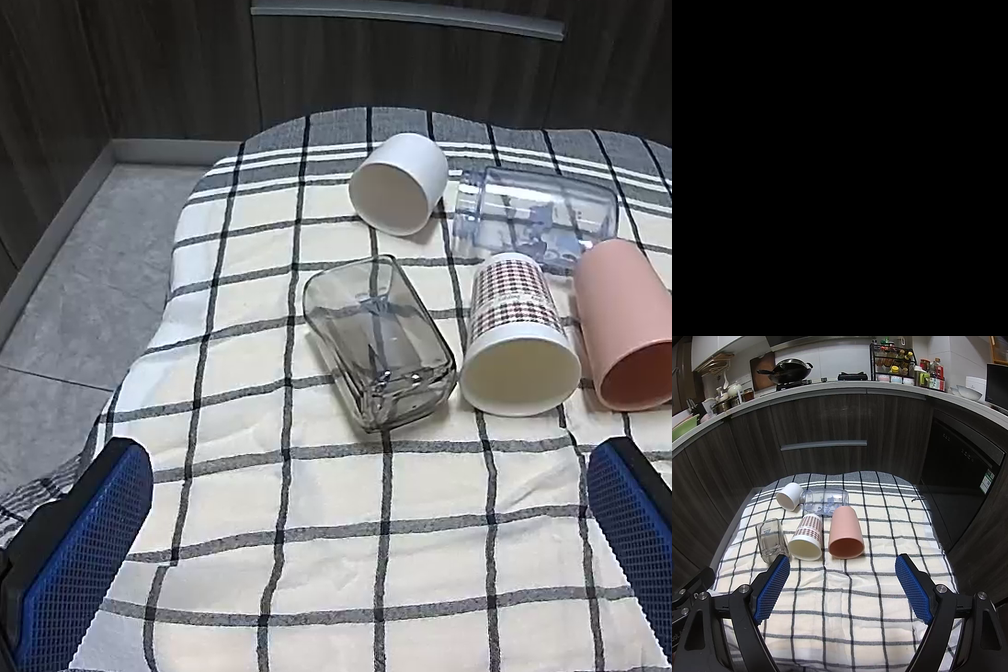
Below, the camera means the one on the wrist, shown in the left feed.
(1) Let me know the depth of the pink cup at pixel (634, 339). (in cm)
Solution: It's roughly 31.3 centimeters from the lens.
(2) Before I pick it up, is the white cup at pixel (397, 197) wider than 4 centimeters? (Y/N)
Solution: Y
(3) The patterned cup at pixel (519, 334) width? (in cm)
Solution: I'd estimate 6.3 centimeters.
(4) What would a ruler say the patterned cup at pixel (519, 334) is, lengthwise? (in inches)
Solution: I'd put the patterned cup at pixel (519, 334) at 4.0 inches.
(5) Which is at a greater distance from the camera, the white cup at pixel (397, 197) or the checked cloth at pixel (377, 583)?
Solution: The white cup is farther.
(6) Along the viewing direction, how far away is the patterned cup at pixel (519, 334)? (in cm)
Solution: Estimated at 31.1 centimeters.
